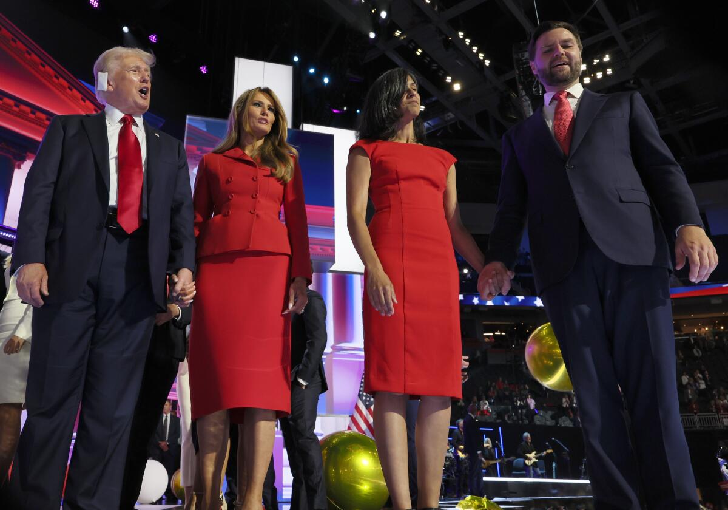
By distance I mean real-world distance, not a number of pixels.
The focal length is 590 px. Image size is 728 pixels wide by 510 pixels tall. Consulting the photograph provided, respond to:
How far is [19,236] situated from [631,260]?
83.8 inches

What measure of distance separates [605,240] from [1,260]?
4.39m

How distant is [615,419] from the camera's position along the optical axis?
1.93 m

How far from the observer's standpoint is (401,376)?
2273 mm

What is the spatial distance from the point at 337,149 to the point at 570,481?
694 centimetres

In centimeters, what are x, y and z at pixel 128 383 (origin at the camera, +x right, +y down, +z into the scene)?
(-86, 47, 217)

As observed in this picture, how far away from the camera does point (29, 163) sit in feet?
23.5

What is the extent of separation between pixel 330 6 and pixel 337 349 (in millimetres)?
6541

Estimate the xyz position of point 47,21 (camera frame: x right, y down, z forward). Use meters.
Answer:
(-4.54, -3.34, 8.49)

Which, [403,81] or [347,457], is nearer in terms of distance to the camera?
[403,81]

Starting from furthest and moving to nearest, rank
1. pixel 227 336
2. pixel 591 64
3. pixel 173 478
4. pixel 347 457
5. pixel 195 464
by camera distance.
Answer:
pixel 591 64
pixel 173 478
pixel 347 457
pixel 195 464
pixel 227 336

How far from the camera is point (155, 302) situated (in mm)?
2252

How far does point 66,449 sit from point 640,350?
1939mm

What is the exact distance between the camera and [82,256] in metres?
2.14

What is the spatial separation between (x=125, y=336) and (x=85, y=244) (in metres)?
0.37

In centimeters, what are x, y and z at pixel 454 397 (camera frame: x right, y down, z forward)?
(37, 58, 239)

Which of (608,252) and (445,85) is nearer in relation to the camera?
(608,252)

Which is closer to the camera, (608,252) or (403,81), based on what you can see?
(608,252)

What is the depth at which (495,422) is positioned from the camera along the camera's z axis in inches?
578

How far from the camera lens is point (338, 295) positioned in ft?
24.3

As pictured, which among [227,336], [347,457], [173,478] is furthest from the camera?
[173,478]

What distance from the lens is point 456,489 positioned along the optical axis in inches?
435

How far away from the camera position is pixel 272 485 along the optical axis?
396 cm
